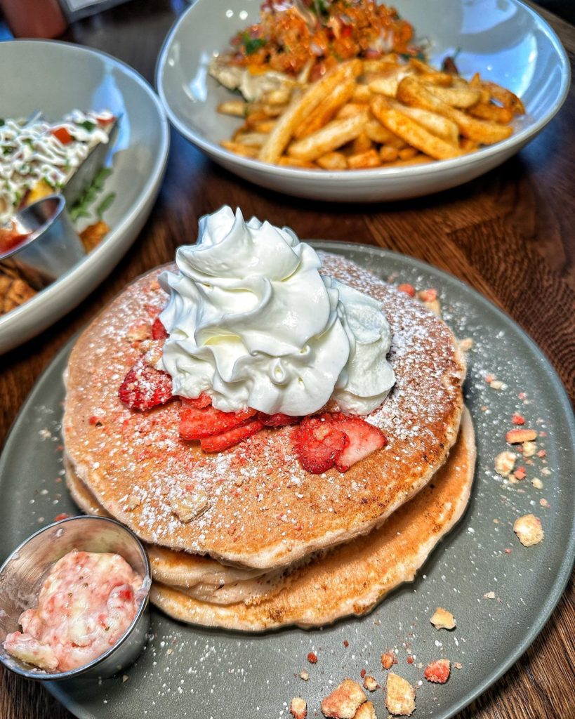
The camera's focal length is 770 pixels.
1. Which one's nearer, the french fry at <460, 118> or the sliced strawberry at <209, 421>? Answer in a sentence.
The nearer one is the sliced strawberry.
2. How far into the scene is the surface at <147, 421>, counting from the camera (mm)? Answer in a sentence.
The surface at <147, 421> sits about 332 millimeters away.
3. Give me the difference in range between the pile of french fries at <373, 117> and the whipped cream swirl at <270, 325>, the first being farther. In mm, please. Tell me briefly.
Roughly 156 millimeters farther from the camera.
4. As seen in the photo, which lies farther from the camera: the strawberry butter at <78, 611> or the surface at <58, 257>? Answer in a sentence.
The surface at <58, 257> is the farther one.
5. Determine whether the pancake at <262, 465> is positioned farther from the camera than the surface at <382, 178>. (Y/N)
N.
